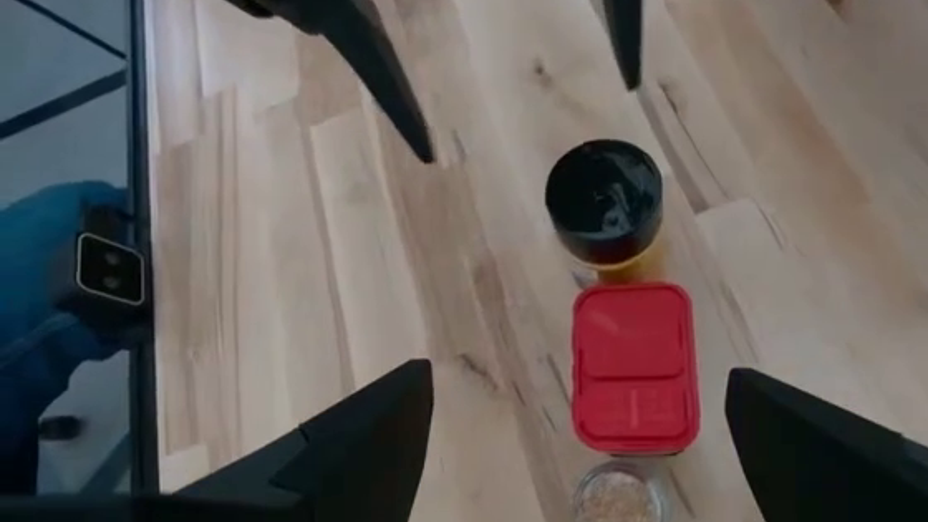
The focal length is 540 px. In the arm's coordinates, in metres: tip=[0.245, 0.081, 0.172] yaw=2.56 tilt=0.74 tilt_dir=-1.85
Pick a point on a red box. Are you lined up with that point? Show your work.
Red box: at (632, 365)
Going straight down, the gripper lands at: (631, 433)
Gap right in the picture ≈ 0.001 m
Gap up in the picture ≈ 0.026 m
Picture right, in the arm's axes = (cos(yaw), sin(yaw)) = (cos(2.56), sin(2.56)) = (-0.836, 0.549)
Picture up, in the arm's axes = (-sin(yaw), cos(yaw)) = (-0.549, -0.836)
Move = gap right × picture right + gap up × picture up = 0.001 × (-0.836, 0.549) + 0.026 × (-0.549, -0.836) = (-0.015, -0.021) m
Target = tip + move = (0.245, 0.081) + (-0.015, -0.021) = (0.230, 0.060) m
Distance to move = √((-0.015)² + (-0.021)²) = 0.026 m
Lined up (within 0.02 m)? 0.026 ≥ 0.02, so no
